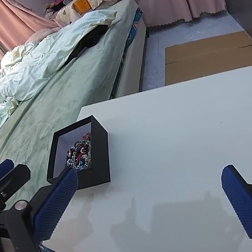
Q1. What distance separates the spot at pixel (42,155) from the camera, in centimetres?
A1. About 45.9 centimetres.

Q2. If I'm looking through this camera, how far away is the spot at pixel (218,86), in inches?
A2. I'd estimate 12.3 inches.

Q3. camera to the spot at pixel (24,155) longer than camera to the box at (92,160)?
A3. yes

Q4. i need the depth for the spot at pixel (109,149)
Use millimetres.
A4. 356 millimetres.

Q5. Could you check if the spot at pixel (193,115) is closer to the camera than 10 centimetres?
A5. no

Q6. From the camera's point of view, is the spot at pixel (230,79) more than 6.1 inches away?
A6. yes

